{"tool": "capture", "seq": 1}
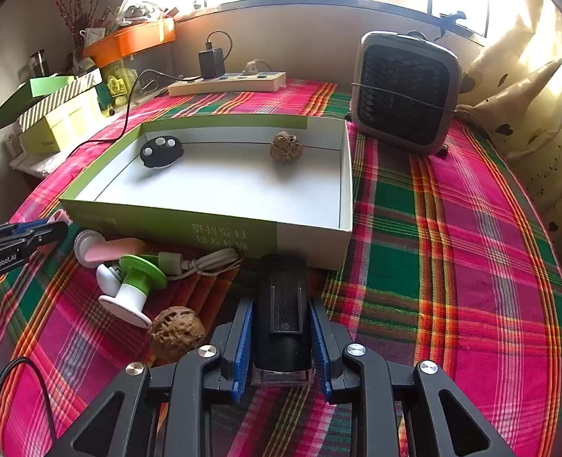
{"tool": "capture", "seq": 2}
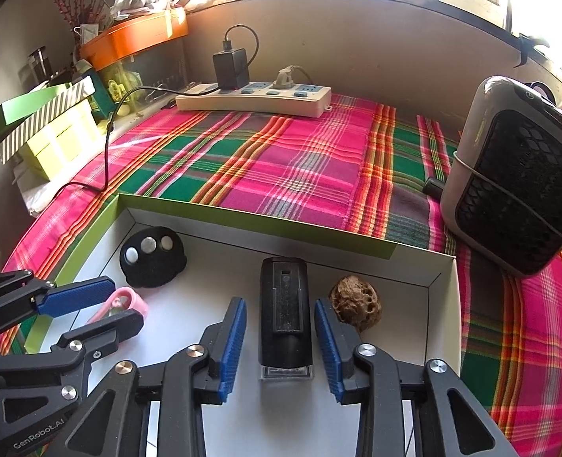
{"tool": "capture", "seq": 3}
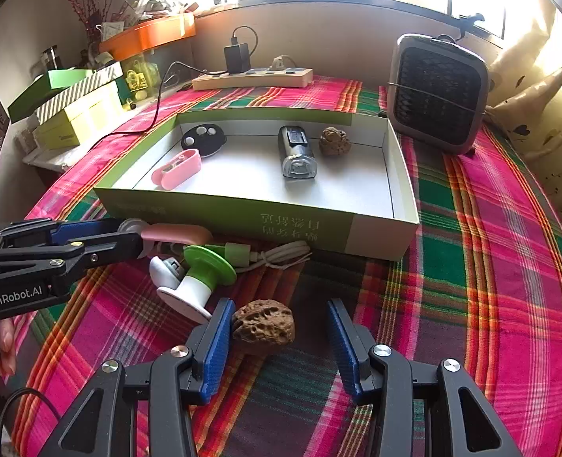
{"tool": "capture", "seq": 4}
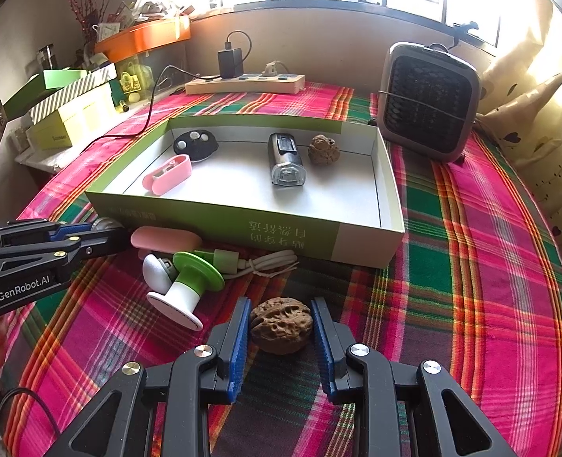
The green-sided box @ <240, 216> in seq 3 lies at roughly 141mm from the camera.
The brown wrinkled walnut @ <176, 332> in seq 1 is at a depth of 96mm.
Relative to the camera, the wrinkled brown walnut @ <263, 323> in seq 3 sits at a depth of 100mm.
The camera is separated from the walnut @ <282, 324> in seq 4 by 99mm.
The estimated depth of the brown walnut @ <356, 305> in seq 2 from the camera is 106mm.
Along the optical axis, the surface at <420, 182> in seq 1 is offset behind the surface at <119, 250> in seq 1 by 74mm.
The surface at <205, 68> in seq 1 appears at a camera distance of 408mm.
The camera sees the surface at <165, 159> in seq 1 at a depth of 219mm.
